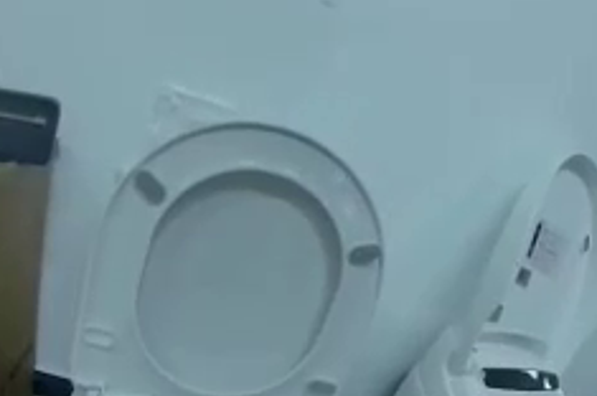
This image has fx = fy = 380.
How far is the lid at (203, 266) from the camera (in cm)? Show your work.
True span ≈ 35.6 cm
Edges: (94, 244), (375, 301)
Span in pixels = sqrt((375 - 94)^2 + (301 - 244)^2) = 287 px
Distance from the camera = focal length * true span / span in pixels = 380 * 35.6 / 287 = 47.1 cm
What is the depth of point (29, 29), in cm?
55.2
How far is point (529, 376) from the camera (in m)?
0.786
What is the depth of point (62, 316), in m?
0.749
